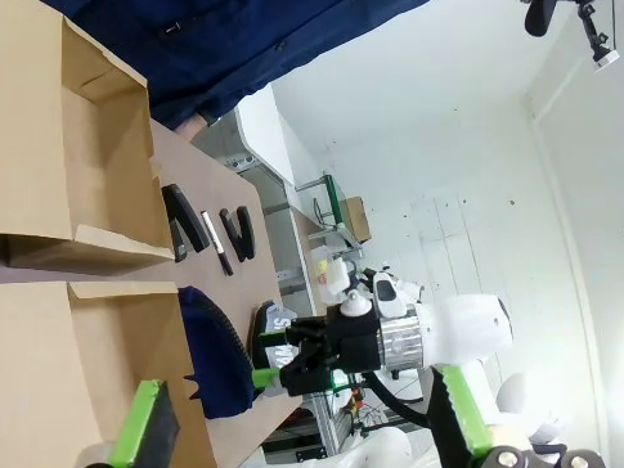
Give me the range from the camera to the surface at (x=516, y=355). In metres, please. Just the number.
3.33

Give me the range from the camera to the surface at (x=120, y=314). In metres, please. Just the number.
0.51

Give me the range from the camera to the surface at (x=591, y=264). In metres, please. Just the number.
3.04

Give me the range from the camera to the surface at (x=503, y=230). In metres, please. Just the number.
3.54

Give me the range from the camera to the surface at (x=463, y=88). In metres, please. Just the number.
3.39

Give me the range from the camera to the surface at (x=362, y=457). In metres, please. Just the number.
1.06

What's the distance to the surface at (x=484, y=261) from the camera position in metres? Just the number.
3.54

